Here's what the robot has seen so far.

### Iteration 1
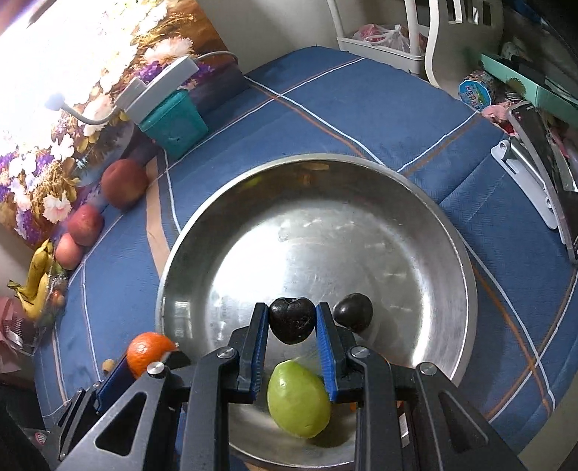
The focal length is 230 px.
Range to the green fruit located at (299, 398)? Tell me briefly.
The camera is 10.5 cm from the green fruit located at (299, 398).

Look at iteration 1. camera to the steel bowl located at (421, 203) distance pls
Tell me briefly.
I'd say 13.5 cm.

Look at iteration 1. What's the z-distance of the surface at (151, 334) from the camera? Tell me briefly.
Close to 10.7 cm.


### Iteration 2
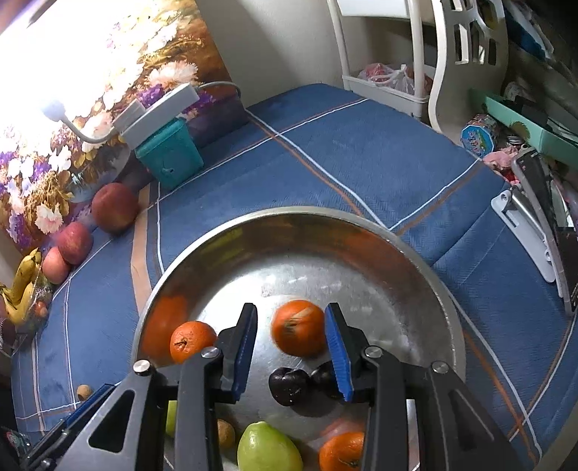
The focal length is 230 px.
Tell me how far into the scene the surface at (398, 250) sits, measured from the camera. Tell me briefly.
Roughly 13.5 cm from the viewpoint.


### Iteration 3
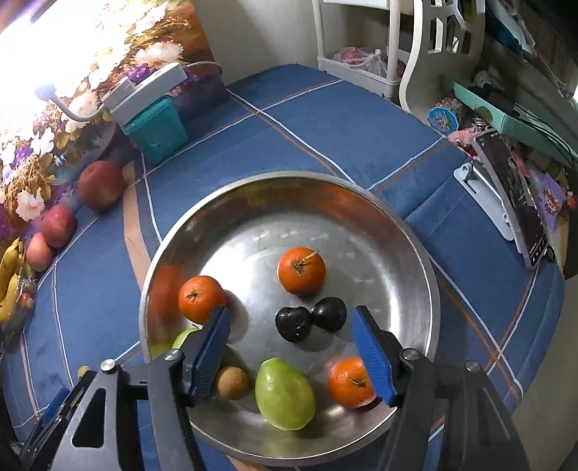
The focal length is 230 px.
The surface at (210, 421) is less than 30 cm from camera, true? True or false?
True.

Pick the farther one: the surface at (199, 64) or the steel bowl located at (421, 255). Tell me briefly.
The more distant is the surface at (199, 64).

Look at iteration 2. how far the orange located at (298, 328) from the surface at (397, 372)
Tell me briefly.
About 7.3 cm apart.


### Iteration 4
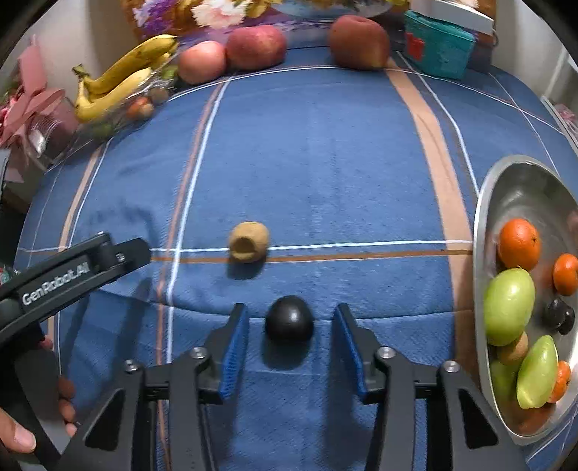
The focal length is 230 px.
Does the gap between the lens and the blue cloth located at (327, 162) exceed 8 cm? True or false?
True.

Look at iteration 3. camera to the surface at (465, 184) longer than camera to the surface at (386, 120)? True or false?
False.


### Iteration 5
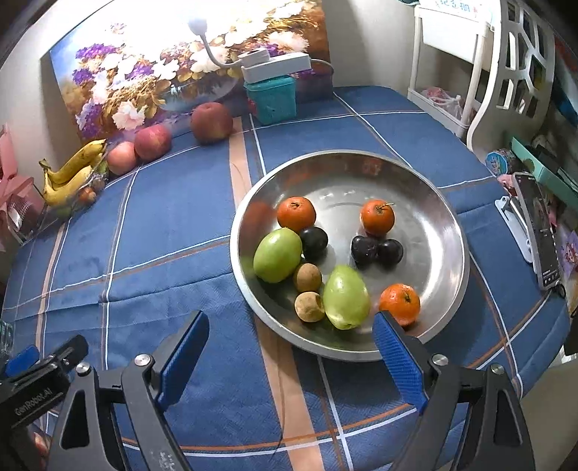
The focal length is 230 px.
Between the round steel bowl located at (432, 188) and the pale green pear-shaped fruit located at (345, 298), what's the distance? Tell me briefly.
Best guess: 16.6 cm.


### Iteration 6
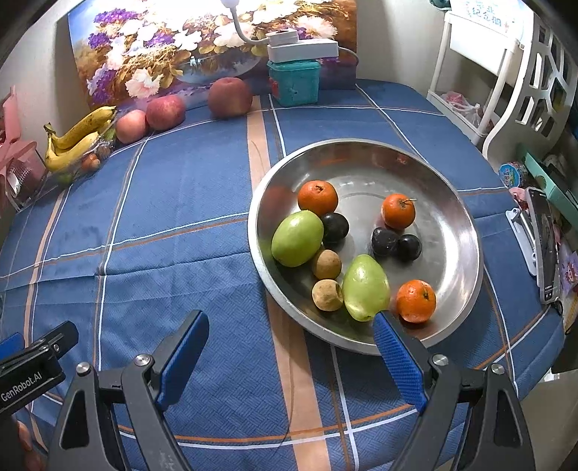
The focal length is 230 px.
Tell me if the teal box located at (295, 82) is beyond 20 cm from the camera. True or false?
True.

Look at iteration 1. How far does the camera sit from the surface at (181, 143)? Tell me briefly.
Approximately 28.6 cm.

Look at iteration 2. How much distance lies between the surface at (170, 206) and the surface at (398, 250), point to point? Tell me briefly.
About 27.0 cm apart.

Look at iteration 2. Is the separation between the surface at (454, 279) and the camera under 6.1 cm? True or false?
False.

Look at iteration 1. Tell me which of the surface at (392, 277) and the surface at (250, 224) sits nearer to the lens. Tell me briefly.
The surface at (392, 277), I think.

